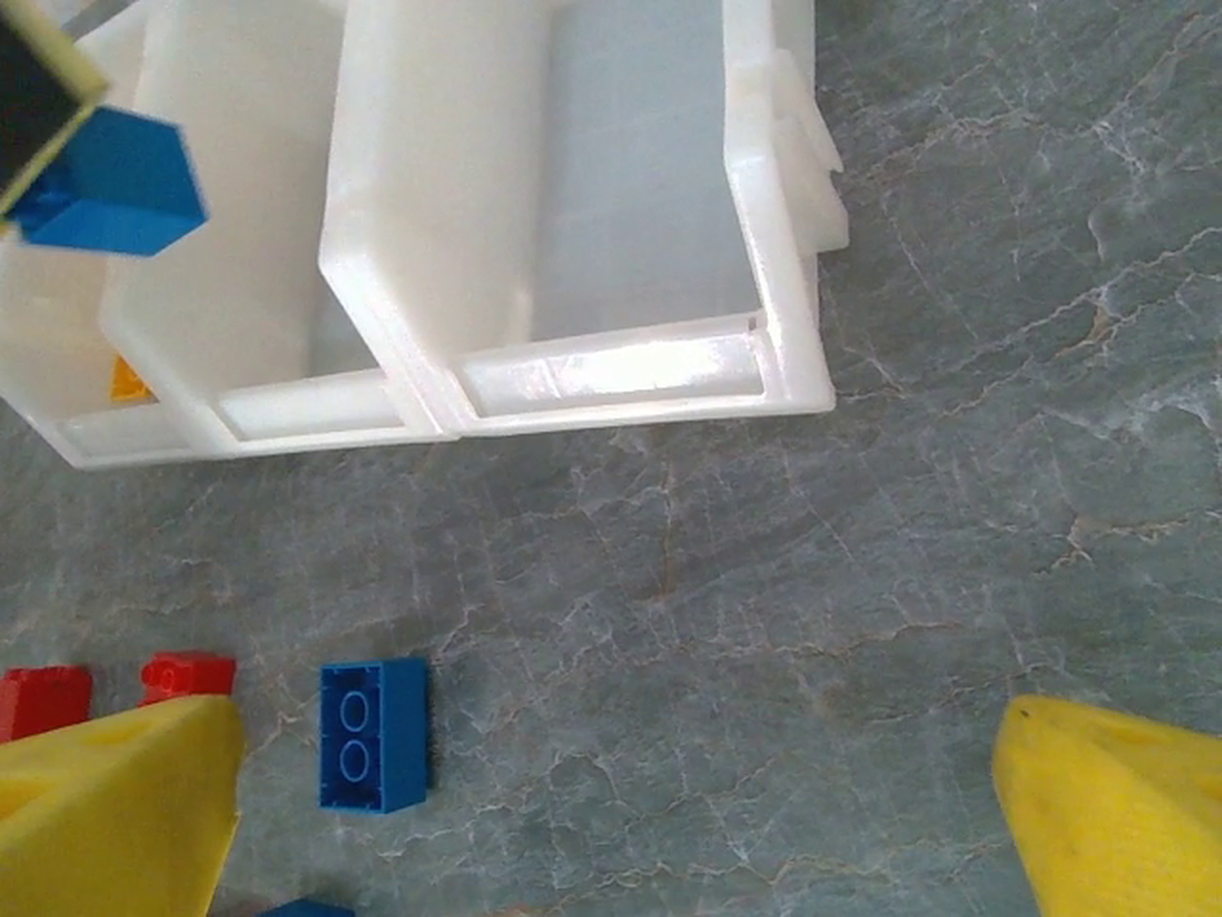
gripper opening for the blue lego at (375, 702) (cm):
4
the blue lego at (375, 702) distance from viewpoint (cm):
25
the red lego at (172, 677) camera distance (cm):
30
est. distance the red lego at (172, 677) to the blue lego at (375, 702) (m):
0.11
